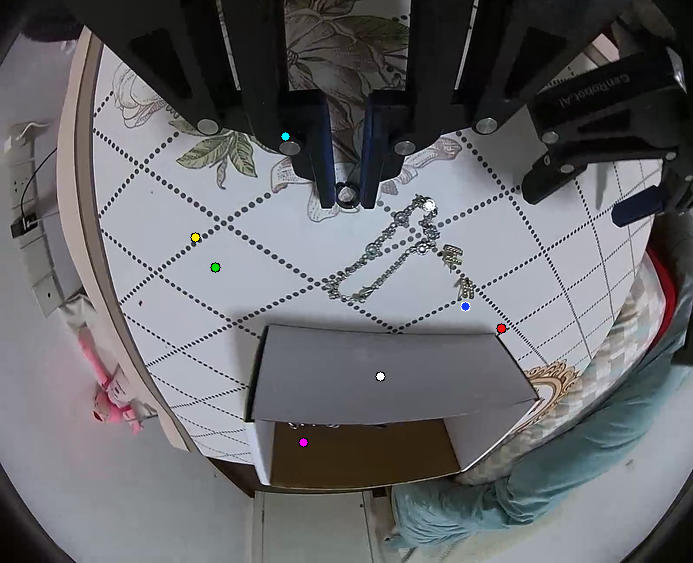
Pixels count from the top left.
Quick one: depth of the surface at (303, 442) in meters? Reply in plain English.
The estimated depth of the surface at (303, 442) from the camera is 0.195 m.
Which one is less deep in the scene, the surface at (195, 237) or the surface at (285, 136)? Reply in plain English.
Of the surface at (195, 237) and the surface at (285, 136), the camera is closer to the surface at (285, 136).
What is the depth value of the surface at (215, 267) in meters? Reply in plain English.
From the lens, the surface at (215, 267) is about 0.142 m away.
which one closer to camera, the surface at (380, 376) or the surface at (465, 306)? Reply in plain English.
Of the surface at (380, 376) and the surface at (465, 306), nearest the camera position is the surface at (380, 376).
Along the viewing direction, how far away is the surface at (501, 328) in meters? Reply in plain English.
The z-distance from the camera to the surface at (501, 328) is 0.188 m.
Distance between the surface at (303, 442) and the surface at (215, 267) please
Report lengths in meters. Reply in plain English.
In the real scene, the surface at (303, 442) and the surface at (215, 267) are separated by 0.165 m, point to point.
